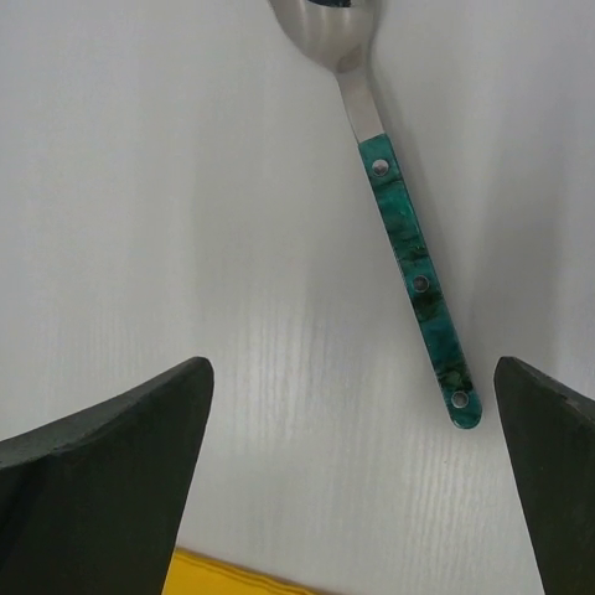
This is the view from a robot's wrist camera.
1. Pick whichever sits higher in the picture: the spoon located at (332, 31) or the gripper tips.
the spoon located at (332, 31)
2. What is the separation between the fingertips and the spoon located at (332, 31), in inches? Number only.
5.1
